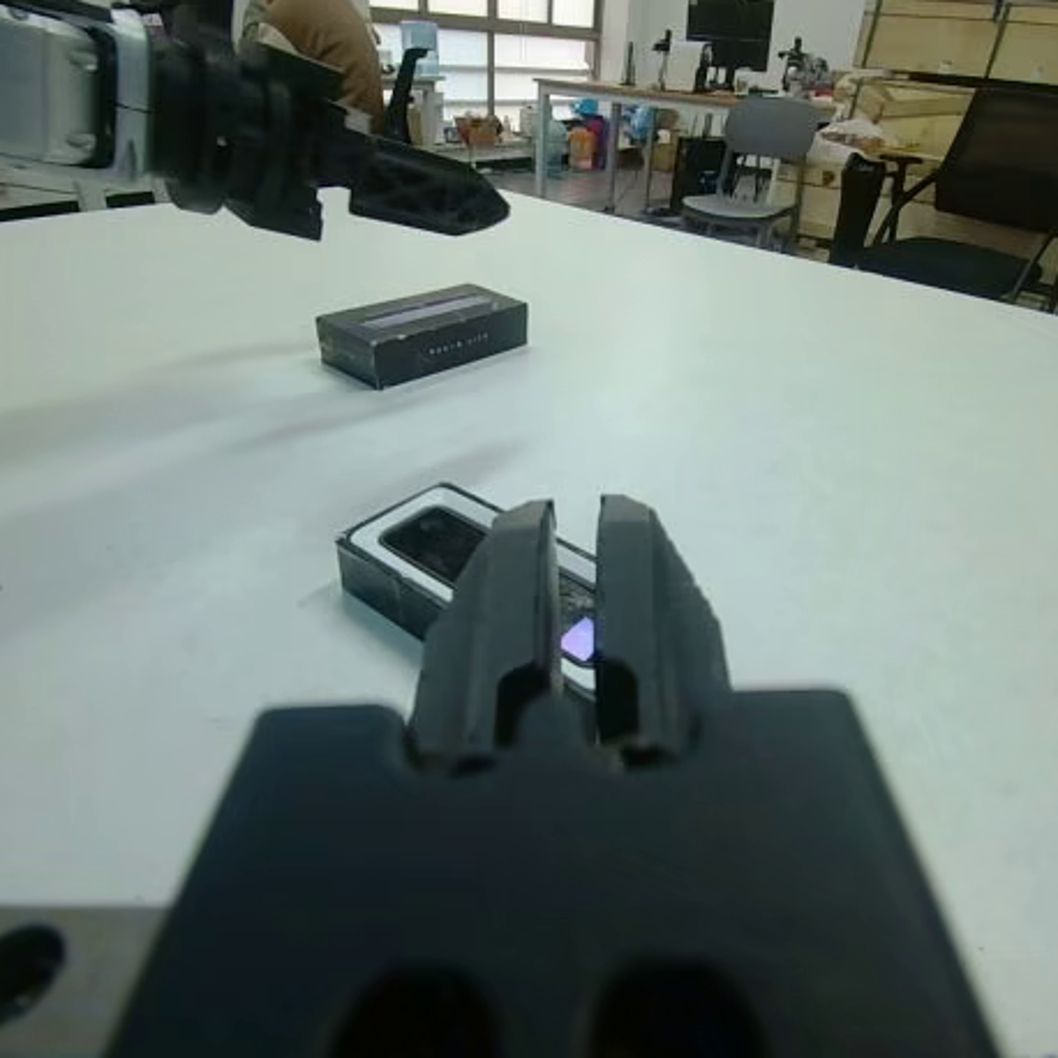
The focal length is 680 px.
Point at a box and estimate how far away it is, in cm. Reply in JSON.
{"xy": [389, 343], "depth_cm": 36.7}
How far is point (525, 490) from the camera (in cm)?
29.5
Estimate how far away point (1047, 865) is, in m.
0.17
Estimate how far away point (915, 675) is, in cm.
21.7
